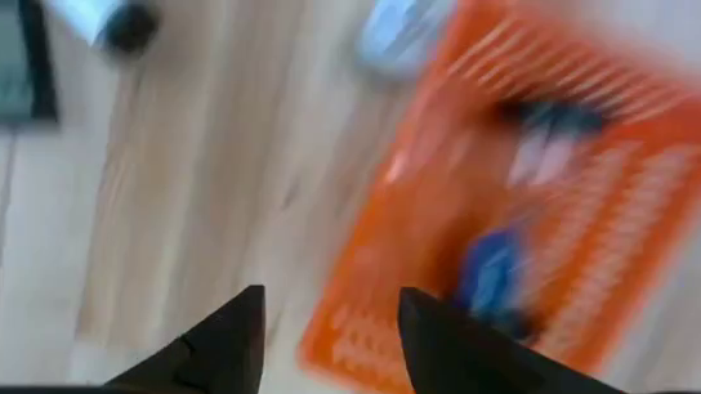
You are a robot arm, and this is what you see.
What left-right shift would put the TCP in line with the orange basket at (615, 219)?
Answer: 152 millimetres to the right
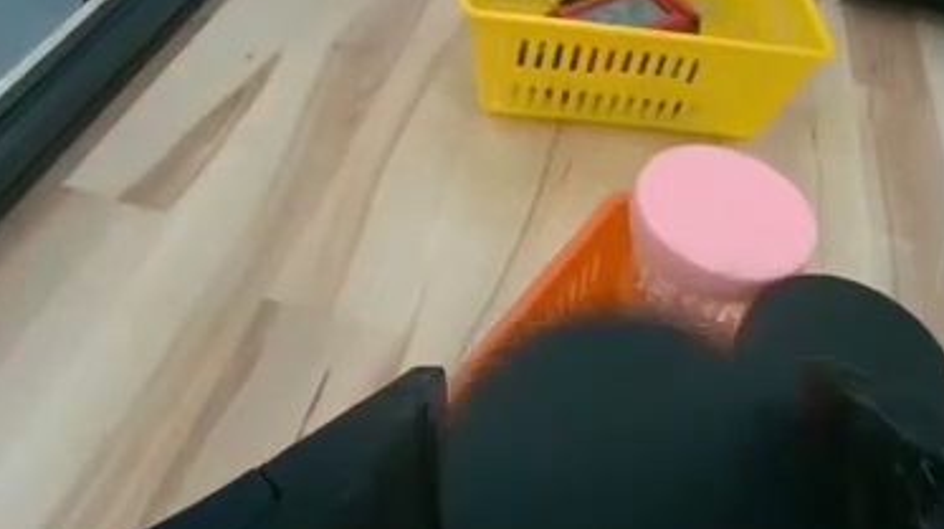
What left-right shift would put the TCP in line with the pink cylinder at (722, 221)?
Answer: 28 millimetres to the right
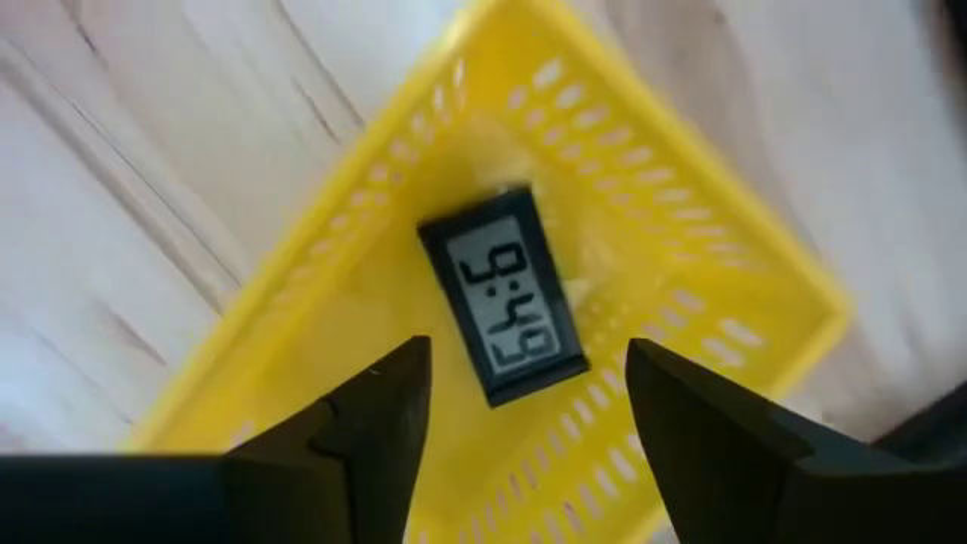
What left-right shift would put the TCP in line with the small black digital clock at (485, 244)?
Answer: 10 millimetres to the left
